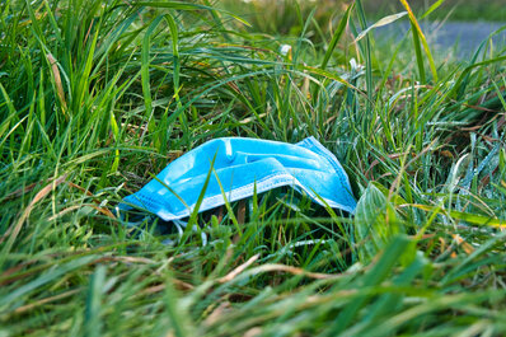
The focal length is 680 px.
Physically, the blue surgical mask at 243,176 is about 16.0 centimeters in length.
